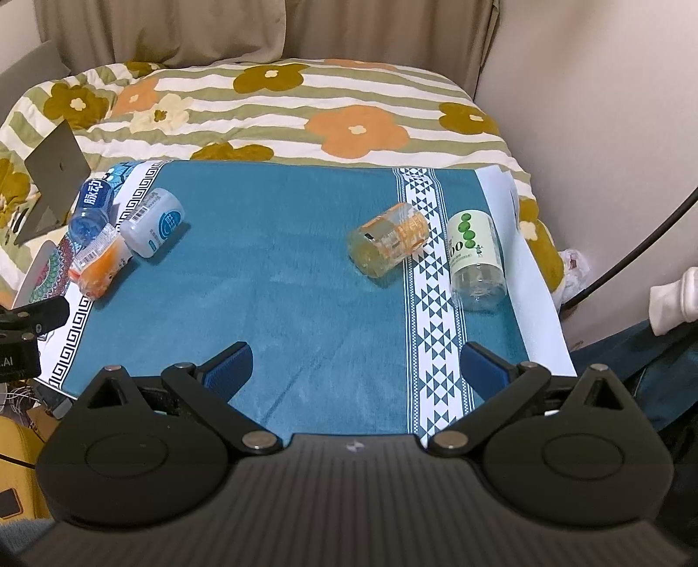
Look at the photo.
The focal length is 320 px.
The camera sees the spot at pixel column 155, row 286 at a depth of 34 cm.
The depth at the spot at pixel column 356, row 196 is 45 cm.
Out of the spot at pixel column 384, row 418 and the spot at pixel column 235, row 80, closest to the camera is the spot at pixel column 384, row 418.
From the viewpoint of this photo, the spot at pixel column 542, row 239 is 61 cm away.
The image puts the spot at pixel column 180, row 278 at a depth of 35 cm.
In this image, the depth of the spot at pixel column 466, row 195 is roughly 47 cm.
A straight line from the spot at pixel column 180, row 278 to the spot at pixel column 466, row 195 would be 42 cm long.
